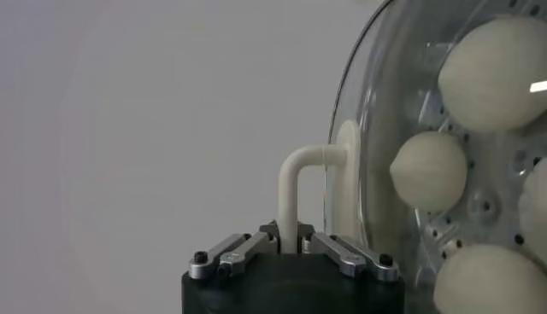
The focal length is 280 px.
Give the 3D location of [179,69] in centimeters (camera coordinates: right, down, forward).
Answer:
(-17.1, -15.8, 50.0)

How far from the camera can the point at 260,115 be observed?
526 mm

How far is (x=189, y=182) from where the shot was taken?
0.516 meters

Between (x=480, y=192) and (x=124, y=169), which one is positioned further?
(x=124, y=169)

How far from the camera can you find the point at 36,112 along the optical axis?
479 millimetres

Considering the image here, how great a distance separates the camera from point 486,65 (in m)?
0.170

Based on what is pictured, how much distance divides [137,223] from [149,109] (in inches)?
8.14

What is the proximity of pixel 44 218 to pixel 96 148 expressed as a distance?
0.155m

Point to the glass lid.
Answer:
(377, 153)

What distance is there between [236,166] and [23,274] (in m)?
0.418

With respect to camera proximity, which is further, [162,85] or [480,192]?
[162,85]

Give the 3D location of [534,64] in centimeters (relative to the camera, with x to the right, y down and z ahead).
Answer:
(14.9, -5.4, 16.0)

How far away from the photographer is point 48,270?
49.6cm

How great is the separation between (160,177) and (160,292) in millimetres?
210

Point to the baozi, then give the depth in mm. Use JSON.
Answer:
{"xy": [428, 171], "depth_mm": 223}

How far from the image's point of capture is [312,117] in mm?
535

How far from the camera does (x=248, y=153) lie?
0.526 meters

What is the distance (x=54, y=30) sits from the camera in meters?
0.476

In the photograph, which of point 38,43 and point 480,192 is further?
point 38,43
